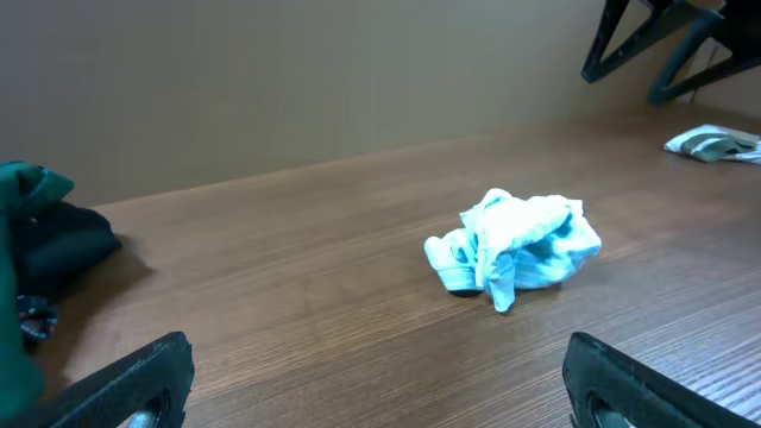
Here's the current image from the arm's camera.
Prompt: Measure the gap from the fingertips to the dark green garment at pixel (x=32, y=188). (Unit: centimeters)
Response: 40.9 centimeters.

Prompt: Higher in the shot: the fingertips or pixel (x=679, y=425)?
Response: The fingertips.

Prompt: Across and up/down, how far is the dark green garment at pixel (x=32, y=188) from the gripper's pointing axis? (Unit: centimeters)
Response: Left by 31.7 centimeters, down by 5.9 centimeters.

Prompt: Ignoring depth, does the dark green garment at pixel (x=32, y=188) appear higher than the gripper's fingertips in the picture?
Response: Yes.

